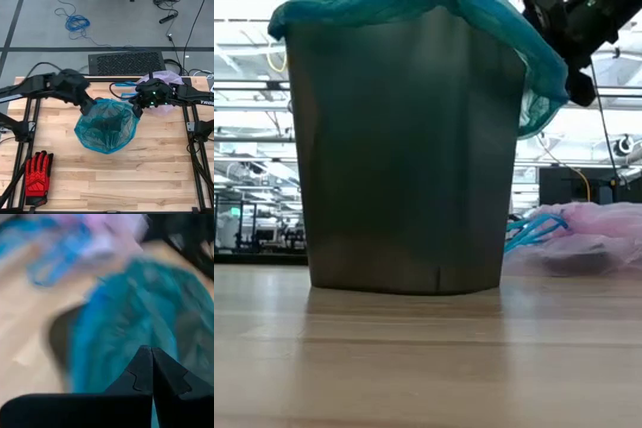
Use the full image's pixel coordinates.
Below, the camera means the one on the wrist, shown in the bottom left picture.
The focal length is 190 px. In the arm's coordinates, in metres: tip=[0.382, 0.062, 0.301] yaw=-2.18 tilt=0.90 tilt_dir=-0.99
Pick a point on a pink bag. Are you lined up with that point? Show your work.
Pink bag: pixel (104, 232)
Going straight down, the gripper lands at: (71, 399)
Error right in the picture ≈ 0.007 m
Error up in the picture ≈ 0.340 m
Picture right, in the arm's axes = (cos(yaw), sin(yaw)) = (cos(-2.18), sin(-2.18)) = (-0.572, -0.820)
Picture up, in the arm's axes = (-sin(yaw), cos(yaw)) = (0.820, -0.572)
Move = error right · picture right + error up · picture up = 0.007 · (-0.572, -0.820) + 0.340 · (0.820, -0.572) = (0.275, -0.200) m
Goal = tip + move = (0.382, 0.062) + (0.275, -0.200) = (0.657, -0.138) m
Distance to move = √(0.275² + (-0.200)²) = 0.340 m
Lined up (within 0.02 m)? 0.340 ≥ 0.02, so no
